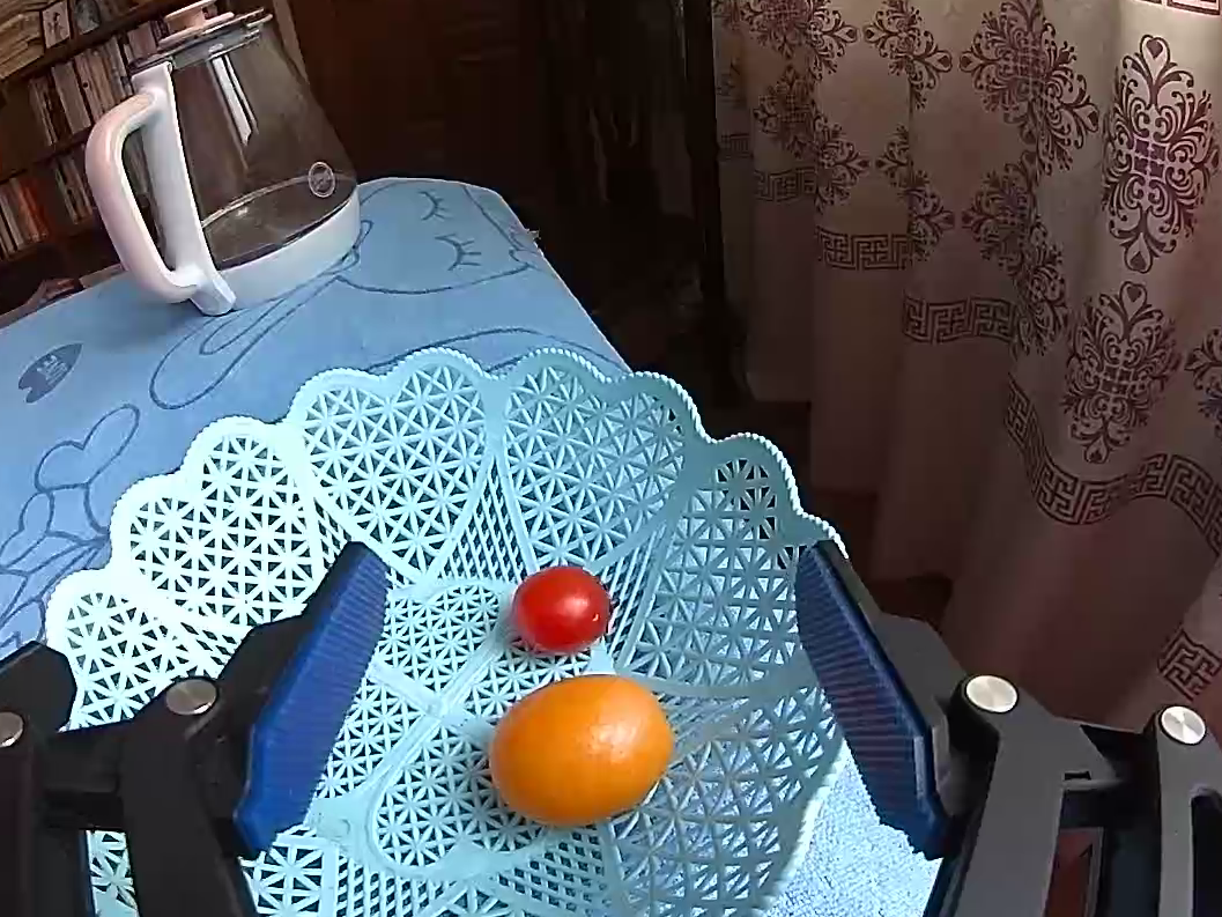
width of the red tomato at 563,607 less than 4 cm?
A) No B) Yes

B

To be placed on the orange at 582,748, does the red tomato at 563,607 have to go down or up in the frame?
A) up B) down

B

